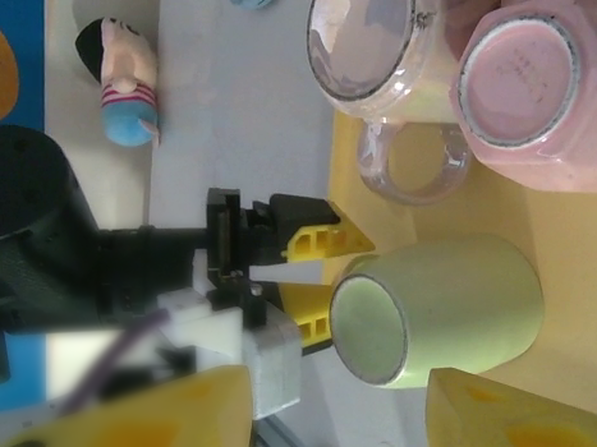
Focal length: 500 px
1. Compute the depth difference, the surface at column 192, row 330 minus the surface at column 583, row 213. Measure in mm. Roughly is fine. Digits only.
-55
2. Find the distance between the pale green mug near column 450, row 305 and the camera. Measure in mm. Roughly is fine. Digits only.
247
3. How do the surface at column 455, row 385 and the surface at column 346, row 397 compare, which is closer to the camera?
surface at column 455, row 385
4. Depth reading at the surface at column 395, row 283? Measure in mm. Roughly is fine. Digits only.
241
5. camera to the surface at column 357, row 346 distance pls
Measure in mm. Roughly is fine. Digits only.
261
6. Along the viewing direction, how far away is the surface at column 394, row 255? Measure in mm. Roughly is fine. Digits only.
263
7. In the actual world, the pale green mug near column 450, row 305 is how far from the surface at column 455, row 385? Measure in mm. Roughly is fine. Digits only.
174
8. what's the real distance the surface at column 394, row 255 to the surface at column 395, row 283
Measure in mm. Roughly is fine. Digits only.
26
